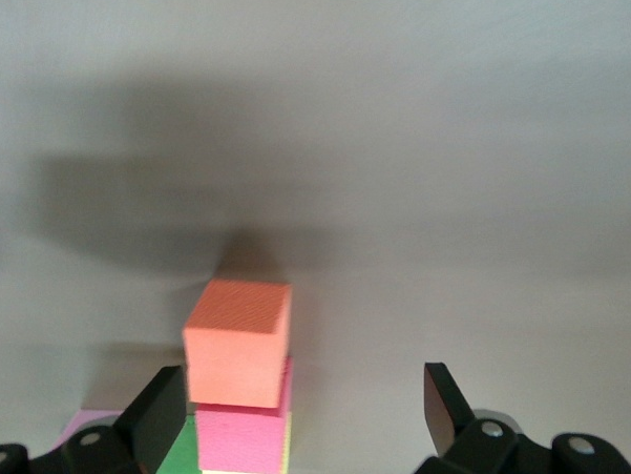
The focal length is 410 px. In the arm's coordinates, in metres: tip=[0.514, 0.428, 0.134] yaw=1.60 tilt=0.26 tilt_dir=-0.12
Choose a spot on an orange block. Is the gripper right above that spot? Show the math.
Orange block: pixel (237, 327)
Where the gripper would land: (322, 238)
Offset right in the picture ≈ -0.048 m
Offset up in the picture ≈ -0.031 m
Picture right, in the arm's axes = (cos(yaw), sin(yaw)) = (cos(1.60), sin(1.60)) = (-0.029, 1.000)
Picture up, in the arm's axes = (-sin(yaw), cos(yaw)) = (-1.000, -0.029)
Move = offset right × picture right + offset up × picture up = -0.048 × (-0.029, 1.000) + (-0.031) × (-1.000, -0.029) = (0.032, -0.047) m
New position = tip + move = (0.514, 0.428) + (0.032, -0.047) = (0.546, 0.381) m
Length of the move = √(0.032² + (-0.047)²) = 0.057 m
Lined up (within 0.02 m)? 0.057 ≥ 0.02, so no
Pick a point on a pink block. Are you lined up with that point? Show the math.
Pink block: pixel (242, 439)
Where the gripper would land: (322, 238)
Offset right in the picture ≈ -0.051 m
Offset up in the picture ≈ -0.114 m
Picture right, in the arm's axes = (cos(yaw), sin(yaw)) = (cos(1.60), sin(1.60)) = (-0.029, 1.000)
Picture up, in the arm's axes = (-sin(yaw), cos(yaw)) = (-1.000, -0.029)
Move = offset right × picture right + offset up × picture up = -0.051 × (-0.029, 1.000) + (-0.114) × (-1.000, -0.029) = (0.115, -0.048) m
New position = tip + move = (0.514, 0.428) + (0.115, -0.048) = (0.629, 0.380) m
Length of the move = √(0.115² + (-0.048)²) = 0.125 m
Lined up (within 0.02 m)? 0.125 ≥ 0.02, so no
